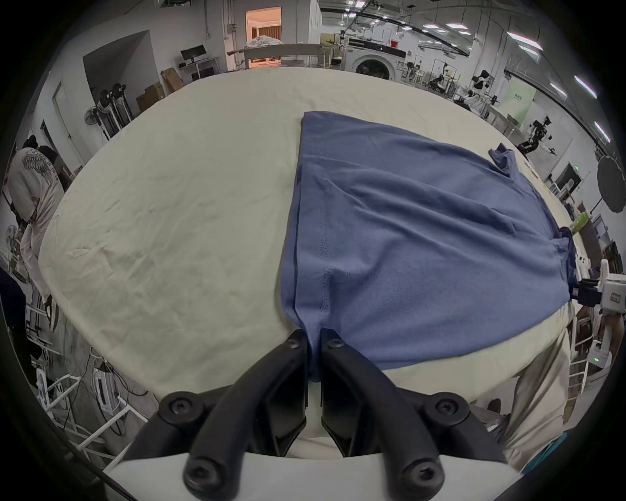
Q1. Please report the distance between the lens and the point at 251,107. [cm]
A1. 26.0 centimeters

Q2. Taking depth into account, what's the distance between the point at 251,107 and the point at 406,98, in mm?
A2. 410 millimeters

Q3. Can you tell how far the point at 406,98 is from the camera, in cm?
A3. 35.1 centimeters

